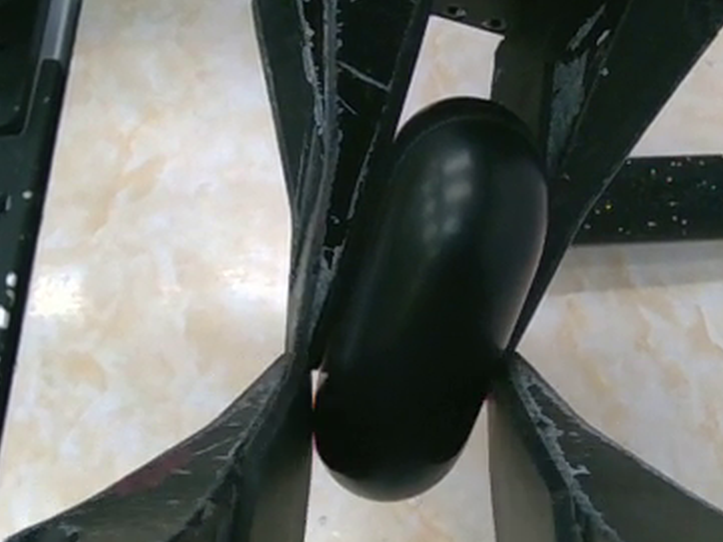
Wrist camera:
Query: Which is the closer of the two, the surface at column 15, row 493 or the surface at column 429, row 273?
[1] the surface at column 429, row 273
[2] the surface at column 15, row 493
Result: 1
Query: How far back from the lens is the surface at column 647, row 393?
[1] 78.7 cm
[2] 37.1 cm
[3] 54.0 cm
Result: 2
Query: What is the Euclidean distance between the surface at column 589, row 167 and the surface at column 647, row 393?
[1] 26.1 cm
[2] 76.6 cm
[3] 44.7 cm
Result: 1
Query: What's the z-distance of the surface at column 621, row 123 from the camera?
[1] 7.1 cm
[2] 13.2 cm
Result: 2
Query: Taking depth into account, what's the distance between the surface at column 621, row 123 and the surface at column 533, row 215? Report lengths in cm.
Result: 2.3 cm
